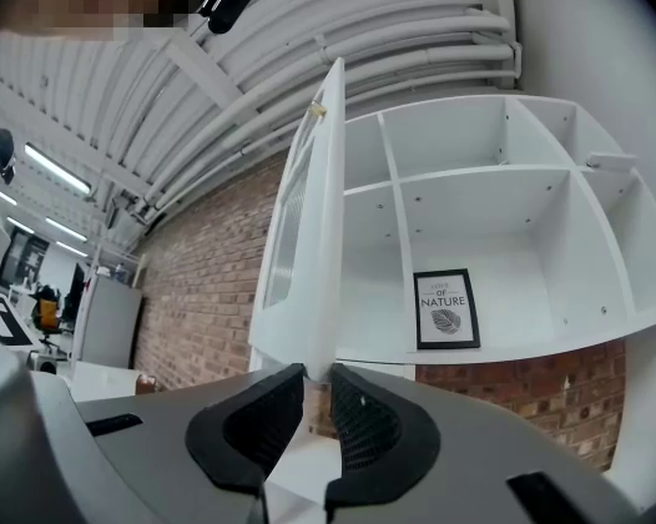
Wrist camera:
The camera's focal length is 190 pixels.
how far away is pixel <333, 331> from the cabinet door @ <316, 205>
They're about 3.9 inches apart.
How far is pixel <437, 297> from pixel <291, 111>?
Somewhere around 48.7 inches.
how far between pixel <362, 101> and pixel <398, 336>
I get 50.2 inches.
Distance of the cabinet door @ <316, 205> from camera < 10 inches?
Yes.
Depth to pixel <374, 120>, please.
Roughly 19.4 inches from the viewpoint.
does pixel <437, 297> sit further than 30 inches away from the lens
No.
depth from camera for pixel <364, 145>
The depth is 22.4 inches.
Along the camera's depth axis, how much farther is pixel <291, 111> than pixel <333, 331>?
About 33.8 inches further away.
